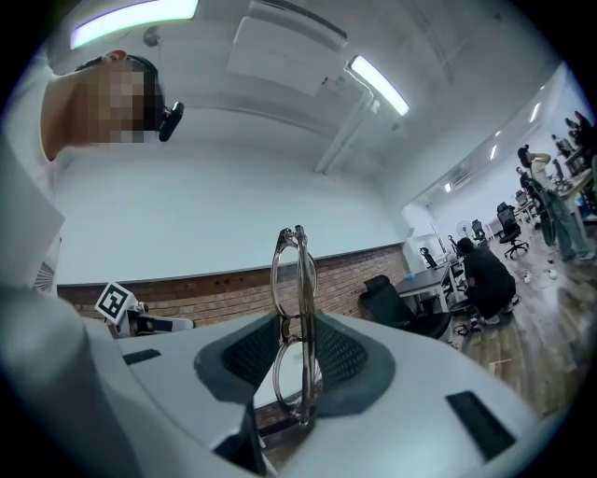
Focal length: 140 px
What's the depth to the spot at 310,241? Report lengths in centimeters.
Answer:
141.0 centimeters
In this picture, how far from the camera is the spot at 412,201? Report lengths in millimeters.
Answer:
2363 millimeters
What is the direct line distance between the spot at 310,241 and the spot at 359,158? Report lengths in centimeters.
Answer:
213.3 centimeters
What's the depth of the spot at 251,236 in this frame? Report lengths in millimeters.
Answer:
1157 millimeters
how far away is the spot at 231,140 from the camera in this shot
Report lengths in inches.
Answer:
59.2 inches
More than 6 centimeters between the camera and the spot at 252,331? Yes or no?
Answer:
Yes
